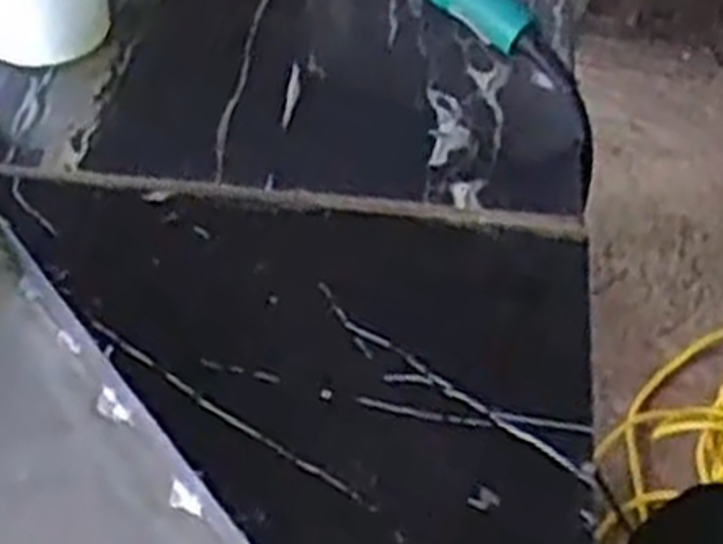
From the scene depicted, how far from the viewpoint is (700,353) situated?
1259mm

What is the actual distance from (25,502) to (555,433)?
7.46 inches

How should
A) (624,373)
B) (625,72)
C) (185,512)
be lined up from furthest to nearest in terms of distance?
1. (625,72)
2. (624,373)
3. (185,512)

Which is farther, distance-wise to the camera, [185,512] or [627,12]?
[627,12]

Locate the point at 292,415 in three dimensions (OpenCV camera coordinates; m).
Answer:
(-0.025, 0.052, 0.466)

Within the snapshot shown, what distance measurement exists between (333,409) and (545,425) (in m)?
0.08

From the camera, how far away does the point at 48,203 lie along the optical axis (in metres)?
0.53

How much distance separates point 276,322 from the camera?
49.6 centimetres

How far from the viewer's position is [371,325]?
49.7 centimetres

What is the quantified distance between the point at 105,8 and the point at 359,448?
0.26 m

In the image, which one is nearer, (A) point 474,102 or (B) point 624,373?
(A) point 474,102

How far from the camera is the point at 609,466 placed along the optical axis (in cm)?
116.1

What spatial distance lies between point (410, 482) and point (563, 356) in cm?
8.3

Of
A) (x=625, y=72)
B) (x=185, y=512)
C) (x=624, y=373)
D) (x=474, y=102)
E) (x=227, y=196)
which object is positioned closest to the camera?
(x=185, y=512)

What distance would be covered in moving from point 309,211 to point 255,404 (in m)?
0.10

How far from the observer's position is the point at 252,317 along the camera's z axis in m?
0.50

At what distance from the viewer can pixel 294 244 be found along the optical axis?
20.49 inches

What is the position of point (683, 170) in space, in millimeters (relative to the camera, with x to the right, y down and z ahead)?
(370, -117, 1475)

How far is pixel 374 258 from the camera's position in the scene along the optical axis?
20.23 inches

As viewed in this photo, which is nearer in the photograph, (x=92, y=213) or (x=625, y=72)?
(x=92, y=213)

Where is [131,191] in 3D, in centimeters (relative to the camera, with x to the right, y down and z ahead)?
(-9.9, -3.4, 53.7)

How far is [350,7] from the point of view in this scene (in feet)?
2.08
